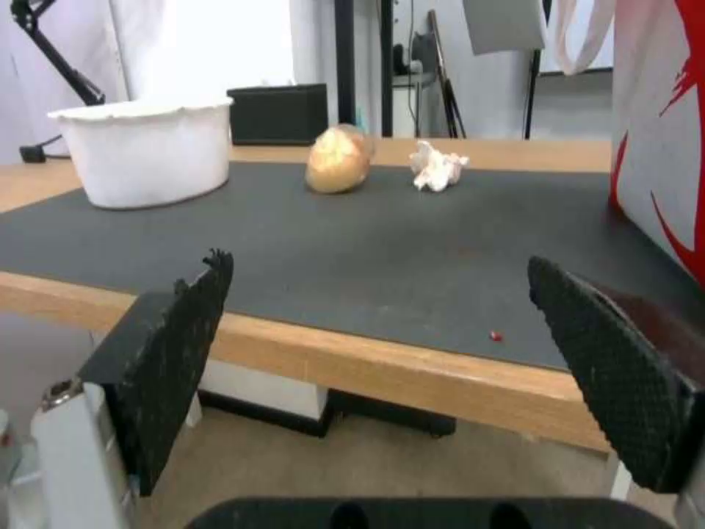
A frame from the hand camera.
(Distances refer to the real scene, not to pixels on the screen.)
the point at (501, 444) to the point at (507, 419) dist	117 centimetres
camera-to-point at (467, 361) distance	21 centimetres
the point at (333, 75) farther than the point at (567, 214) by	73 centimetres
